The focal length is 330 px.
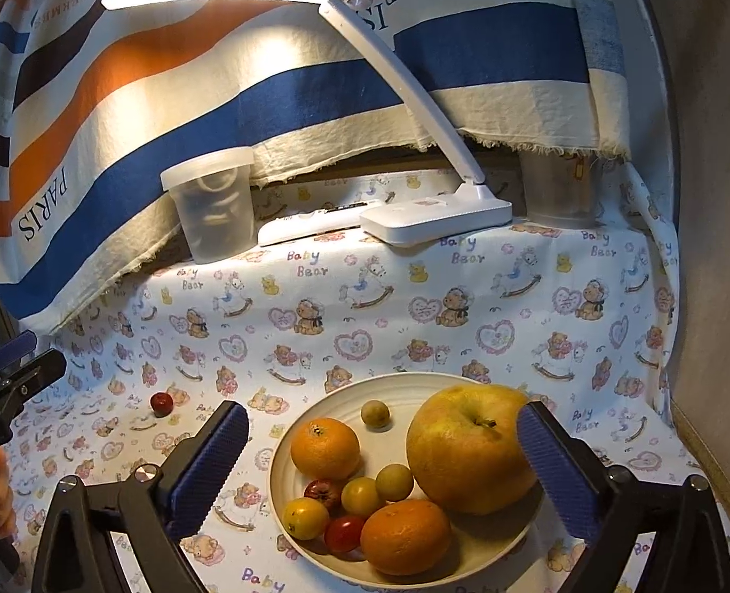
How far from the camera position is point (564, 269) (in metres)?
0.25

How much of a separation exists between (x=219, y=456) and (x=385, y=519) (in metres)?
0.11

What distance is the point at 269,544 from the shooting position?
0.548 ft

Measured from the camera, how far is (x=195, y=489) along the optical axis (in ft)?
0.21

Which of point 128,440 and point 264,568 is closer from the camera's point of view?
point 264,568

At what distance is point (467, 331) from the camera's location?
0.28m

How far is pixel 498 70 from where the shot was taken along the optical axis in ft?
0.60

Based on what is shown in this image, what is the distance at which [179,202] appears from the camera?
0.947ft

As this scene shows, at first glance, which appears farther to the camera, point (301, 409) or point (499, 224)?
point (301, 409)

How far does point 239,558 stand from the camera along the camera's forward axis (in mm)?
155

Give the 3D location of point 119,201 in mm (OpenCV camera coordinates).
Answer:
(-256, -101, 261)

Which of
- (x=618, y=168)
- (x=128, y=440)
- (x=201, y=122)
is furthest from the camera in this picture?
(x=201, y=122)

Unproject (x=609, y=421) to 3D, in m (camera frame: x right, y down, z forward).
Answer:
(0.241, 0.123, 0.241)

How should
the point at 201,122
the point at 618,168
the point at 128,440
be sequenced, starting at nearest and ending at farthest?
the point at 618,168
the point at 128,440
the point at 201,122

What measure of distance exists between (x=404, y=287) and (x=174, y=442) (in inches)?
10.81

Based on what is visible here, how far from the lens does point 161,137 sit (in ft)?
0.93

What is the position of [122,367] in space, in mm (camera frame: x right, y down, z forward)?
(-347, 96, 365)

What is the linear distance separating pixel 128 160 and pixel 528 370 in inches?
17.70

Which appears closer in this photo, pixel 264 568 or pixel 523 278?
pixel 264 568

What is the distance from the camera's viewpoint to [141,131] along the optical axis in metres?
0.26

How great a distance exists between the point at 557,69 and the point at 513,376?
0.26 metres

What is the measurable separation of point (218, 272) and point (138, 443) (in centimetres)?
20.7

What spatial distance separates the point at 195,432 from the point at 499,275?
0.33 m
